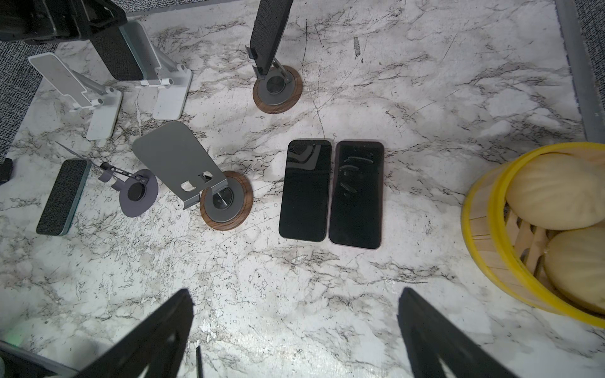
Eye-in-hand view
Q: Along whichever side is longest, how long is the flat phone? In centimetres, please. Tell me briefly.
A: It's 14.9 centimeters long.
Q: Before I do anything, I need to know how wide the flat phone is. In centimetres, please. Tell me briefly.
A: About 7.1 centimeters.
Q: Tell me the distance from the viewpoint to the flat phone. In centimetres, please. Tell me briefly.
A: Close to 32.8 centimeters.
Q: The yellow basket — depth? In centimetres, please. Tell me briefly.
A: Somewhere near 26.5 centimeters.
